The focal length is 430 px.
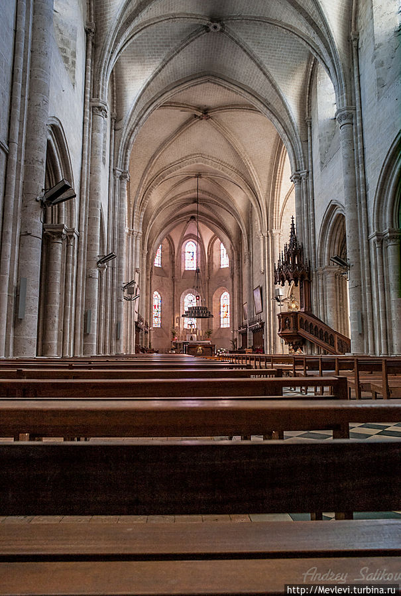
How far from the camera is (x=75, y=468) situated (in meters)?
0.91

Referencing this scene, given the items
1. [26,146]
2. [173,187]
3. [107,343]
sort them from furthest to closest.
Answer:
[173,187] → [107,343] → [26,146]

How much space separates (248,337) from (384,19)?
825 inches

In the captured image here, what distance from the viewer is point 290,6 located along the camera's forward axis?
13.8m

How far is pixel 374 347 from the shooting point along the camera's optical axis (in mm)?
11477

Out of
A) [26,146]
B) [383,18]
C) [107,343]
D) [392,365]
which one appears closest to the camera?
[392,365]

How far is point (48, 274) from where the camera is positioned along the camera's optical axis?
9.88m

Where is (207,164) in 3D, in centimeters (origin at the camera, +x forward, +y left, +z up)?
(2570, -39, 791)

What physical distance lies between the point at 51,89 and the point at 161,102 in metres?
10.4

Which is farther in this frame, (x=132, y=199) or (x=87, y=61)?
(x=132, y=199)

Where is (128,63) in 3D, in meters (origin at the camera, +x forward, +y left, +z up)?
(16.16, 2.66, 8.71)

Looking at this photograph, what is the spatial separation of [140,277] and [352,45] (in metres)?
18.8

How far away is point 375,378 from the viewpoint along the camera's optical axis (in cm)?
639

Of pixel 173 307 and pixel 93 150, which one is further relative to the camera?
pixel 173 307

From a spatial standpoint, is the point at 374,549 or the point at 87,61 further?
the point at 87,61

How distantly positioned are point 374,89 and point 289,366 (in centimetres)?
790

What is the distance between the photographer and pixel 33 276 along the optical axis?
7023 mm

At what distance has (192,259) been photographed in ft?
131

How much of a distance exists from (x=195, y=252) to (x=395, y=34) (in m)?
29.7

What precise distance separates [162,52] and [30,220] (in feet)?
40.8

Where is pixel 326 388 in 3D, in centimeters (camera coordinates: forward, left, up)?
(905, -262, -189)

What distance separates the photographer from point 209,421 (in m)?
1.09

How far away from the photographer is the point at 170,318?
38.6 m
